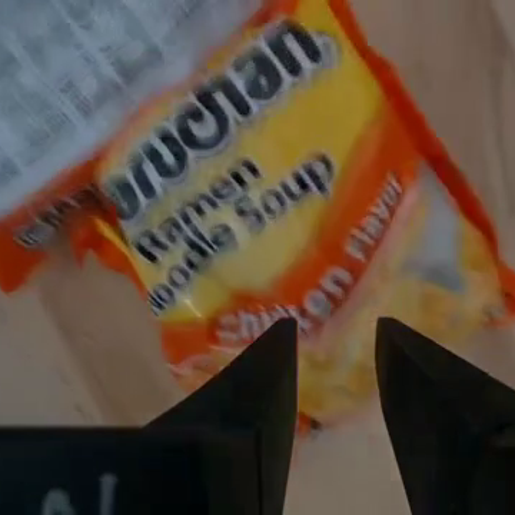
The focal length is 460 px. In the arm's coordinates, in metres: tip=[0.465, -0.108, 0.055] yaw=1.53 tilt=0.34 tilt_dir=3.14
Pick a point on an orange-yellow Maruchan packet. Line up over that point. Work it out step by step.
Orange-yellow Maruchan packet: pixel (285, 186)
Spot straight below the gripper: (342, 335)
Error right in the picture ≈ -0.013 m
Error up in the picture ≈ 0.036 m
Picture right, in the arm's axes = (cos(yaw), sin(yaw)) = (cos(1.53), sin(1.53)) = (0.041, 0.999)
Picture up, in the arm's axes = (-sin(yaw), cos(yaw)) = (-0.999, 0.041)
Move = error right × picture right + error up × picture up = -0.013 × (0.041, 0.999) + 0.036 × (-0.999, 0.041) = (-0.036, -0.012) m
Target = tip + move = (0.465, -0.108) + (-0.036, -0.012) = (0.429, -0.120) m
Length of the move = √((-0.036)² + (-0.012)²) = 0.038 m
Lined up already (within 0.02 m)? 0.038 ≥ 0.02, so no
